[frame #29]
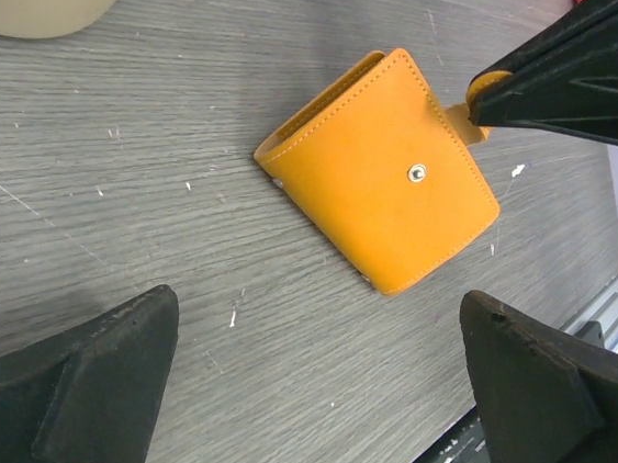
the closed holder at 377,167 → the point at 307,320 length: 7.9 cm
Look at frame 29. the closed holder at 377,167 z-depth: 20.5 cm
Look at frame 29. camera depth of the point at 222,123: 20.6 cm
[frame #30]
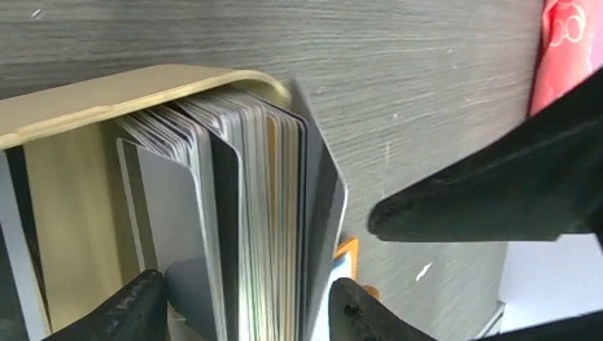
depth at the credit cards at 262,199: 14.9 cm
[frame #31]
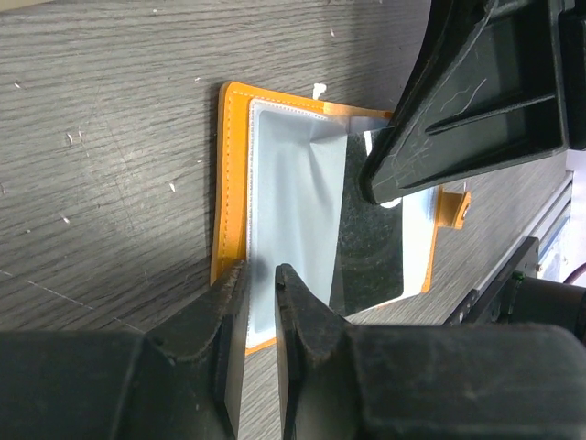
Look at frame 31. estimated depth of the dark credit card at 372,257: 20.3 cm
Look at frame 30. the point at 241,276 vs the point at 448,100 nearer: The point at 241,276
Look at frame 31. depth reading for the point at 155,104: 12.0 cm
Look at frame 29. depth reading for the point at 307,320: 22.5 cm
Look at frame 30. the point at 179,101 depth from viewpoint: 15.4 cm
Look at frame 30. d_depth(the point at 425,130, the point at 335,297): 28.8 cm
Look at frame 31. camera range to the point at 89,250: 11.0 cm
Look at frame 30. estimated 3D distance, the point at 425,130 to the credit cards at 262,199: 28.5 cm
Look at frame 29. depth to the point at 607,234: 55.1 cm
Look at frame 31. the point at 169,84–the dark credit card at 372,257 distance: 12.8 cm
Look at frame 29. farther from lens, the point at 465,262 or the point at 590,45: The point at 465,262
